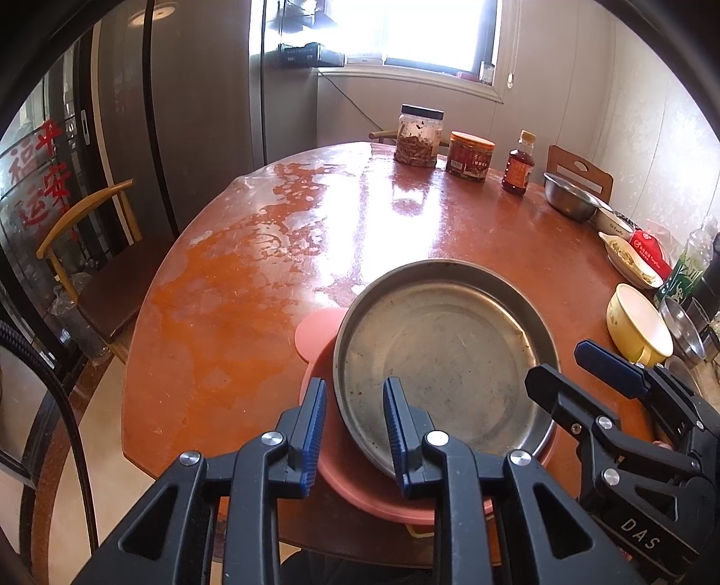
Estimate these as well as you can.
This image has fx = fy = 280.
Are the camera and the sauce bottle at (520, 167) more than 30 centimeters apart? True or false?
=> True.
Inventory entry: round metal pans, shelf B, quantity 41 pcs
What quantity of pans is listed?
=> 41 pcs
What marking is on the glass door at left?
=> red Chinese characters
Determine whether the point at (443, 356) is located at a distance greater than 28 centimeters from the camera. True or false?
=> False.
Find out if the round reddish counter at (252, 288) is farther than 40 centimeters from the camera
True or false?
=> False.
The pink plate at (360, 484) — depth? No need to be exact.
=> 11 centimeters.
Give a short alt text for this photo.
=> Dark gripper jaws reach toward a round metal pan at a dining table with jars and bowls.
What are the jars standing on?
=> a glossy reddish-brown table
